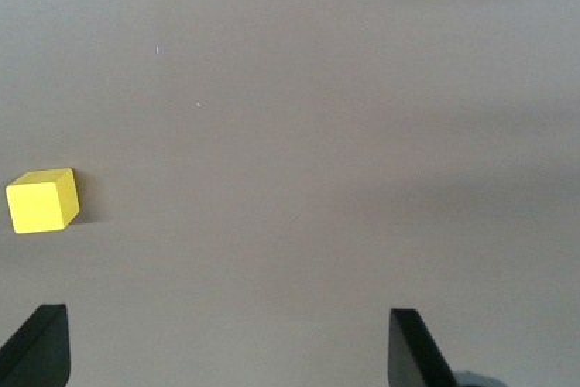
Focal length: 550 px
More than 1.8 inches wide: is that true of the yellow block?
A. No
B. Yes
B.
